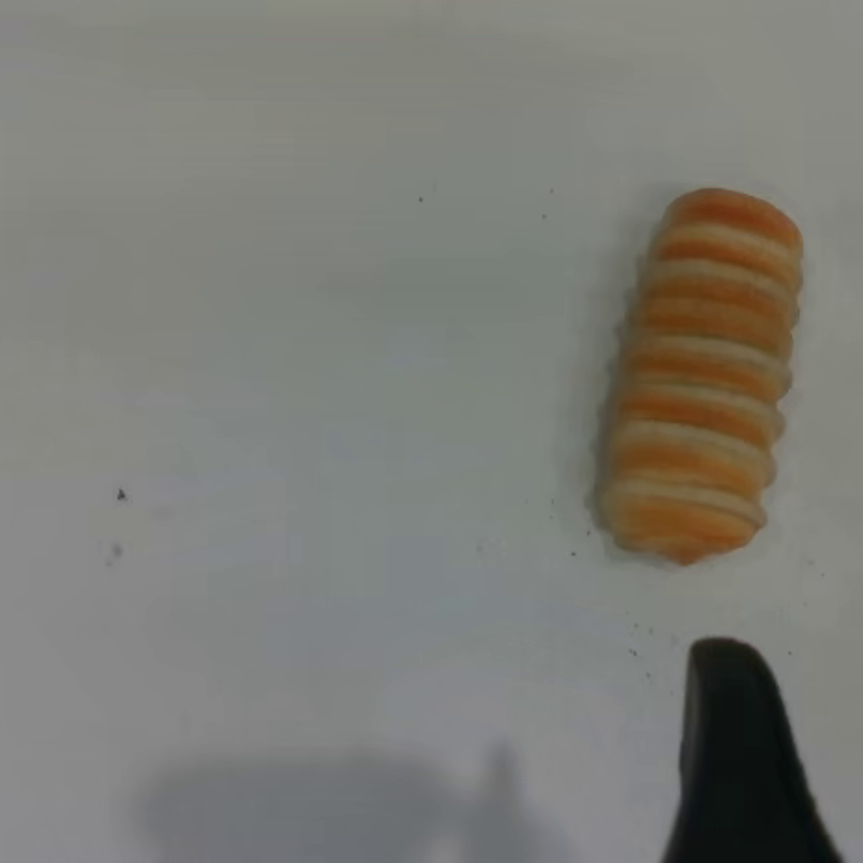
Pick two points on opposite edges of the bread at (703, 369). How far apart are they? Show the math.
True size: about 14.7 cm
Edges: (668, 559), (736, 193)
Apparent size = sqrt((736 - 668)^2 + (559 - 193)^2) = 372 px
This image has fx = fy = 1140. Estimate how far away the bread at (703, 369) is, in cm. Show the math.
Depth = focal length * true size / apparent size = 1140 * 14.7 / 372 = 45.0 cm
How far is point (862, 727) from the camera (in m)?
0.426
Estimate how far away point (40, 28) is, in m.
0.460
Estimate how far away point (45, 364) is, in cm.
42.3
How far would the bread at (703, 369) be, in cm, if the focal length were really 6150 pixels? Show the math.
Depth = focal length * true size / apparent size = 6150 * 14.7 / 372 = 243.0 cm
